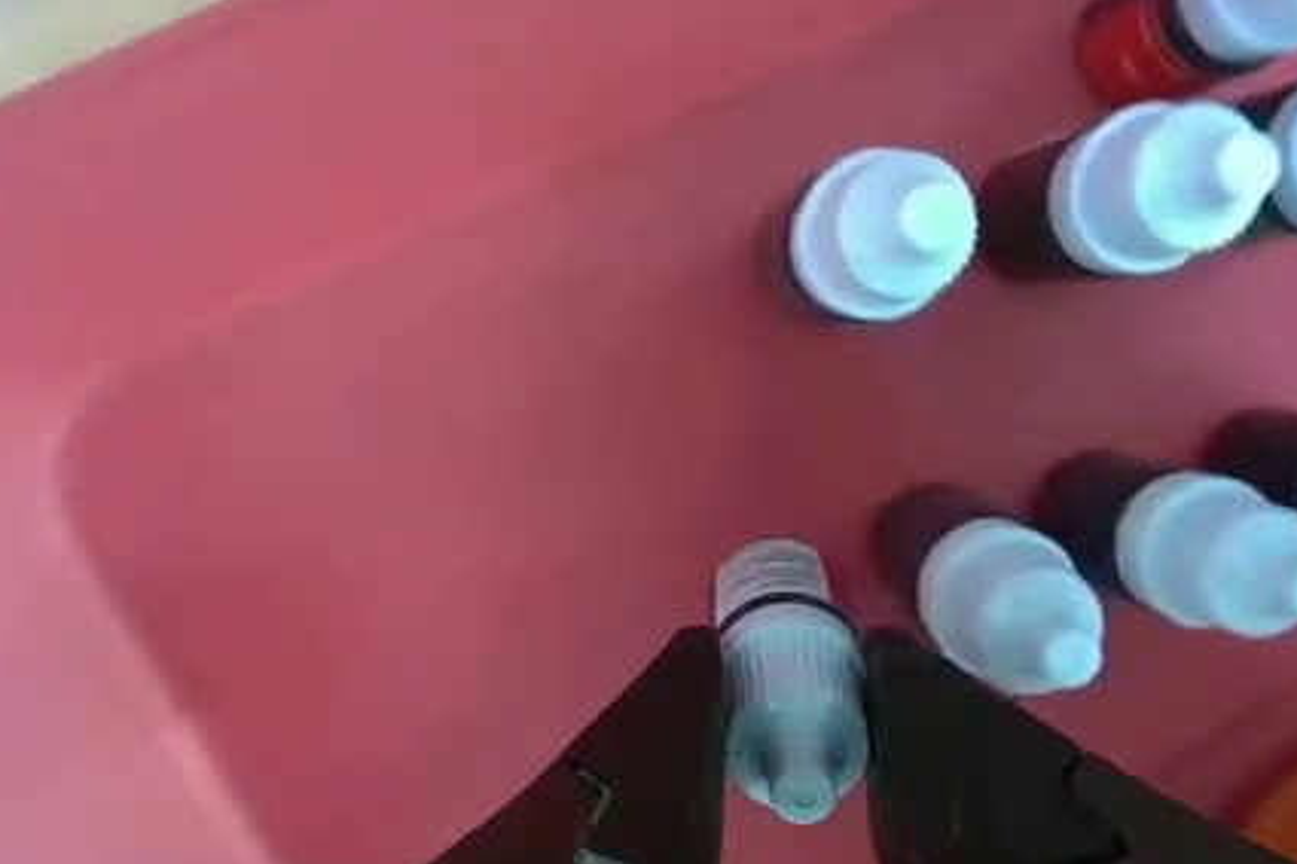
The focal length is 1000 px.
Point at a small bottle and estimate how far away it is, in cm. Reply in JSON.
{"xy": [1170, 532], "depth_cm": 11.3}
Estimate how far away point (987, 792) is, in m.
0.072
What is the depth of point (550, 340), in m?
0.136
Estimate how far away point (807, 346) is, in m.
0.139
